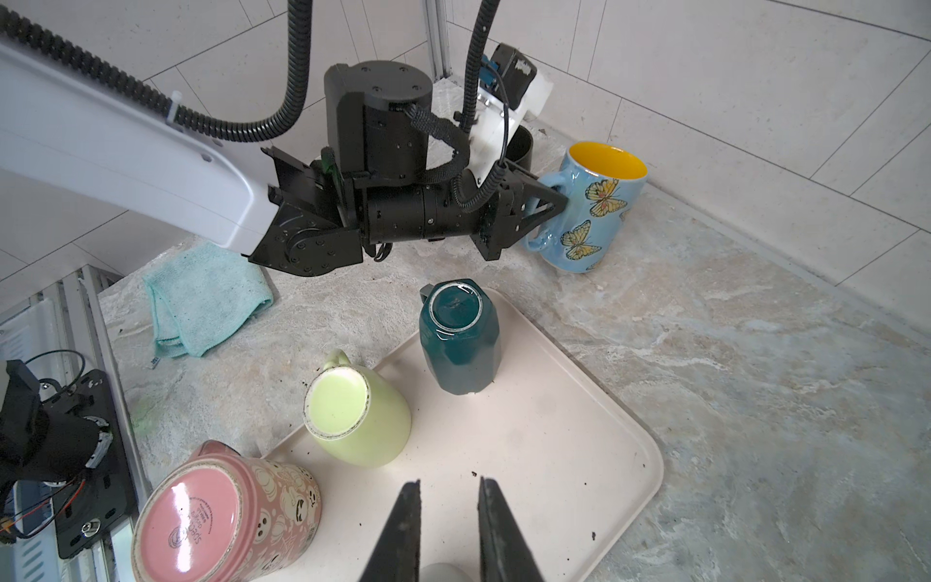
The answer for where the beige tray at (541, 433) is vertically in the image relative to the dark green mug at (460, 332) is down.
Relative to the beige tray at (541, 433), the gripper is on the left.
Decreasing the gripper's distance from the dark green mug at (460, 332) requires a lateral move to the right.
